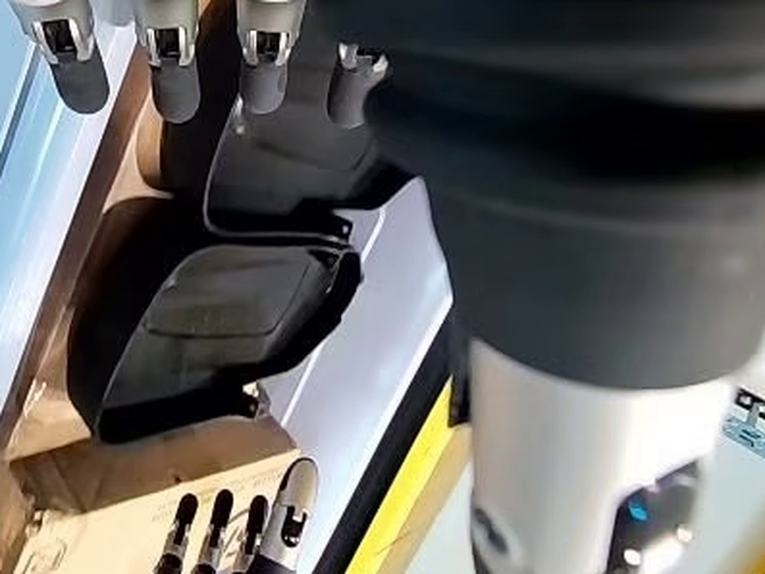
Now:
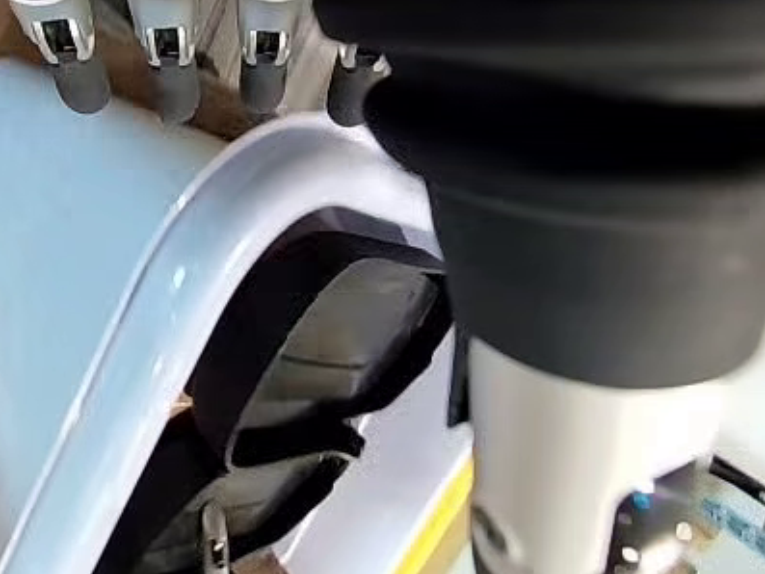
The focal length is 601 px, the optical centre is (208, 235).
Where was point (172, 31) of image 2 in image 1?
on the gripper
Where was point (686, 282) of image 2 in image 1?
on the gripper
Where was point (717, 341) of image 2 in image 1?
on the gripper
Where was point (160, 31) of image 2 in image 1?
on the gripper
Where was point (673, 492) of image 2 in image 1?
on the gripper
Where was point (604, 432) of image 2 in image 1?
on the gripper
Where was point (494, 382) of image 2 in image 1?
on the gripper
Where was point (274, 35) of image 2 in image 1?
on the gripper
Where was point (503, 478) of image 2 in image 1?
on the gripper
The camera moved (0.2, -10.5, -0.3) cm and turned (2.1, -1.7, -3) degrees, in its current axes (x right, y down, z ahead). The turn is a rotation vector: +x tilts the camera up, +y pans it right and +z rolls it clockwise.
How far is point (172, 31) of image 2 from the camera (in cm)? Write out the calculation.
In image 1: it moves with the camera, so can't triangulate
Depth by eye ≈ 15.9 cm
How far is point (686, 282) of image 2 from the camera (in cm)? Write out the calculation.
In image 1: it moves with the camera, so can't triangulate
Depth by eye ≈ 5.5 cm
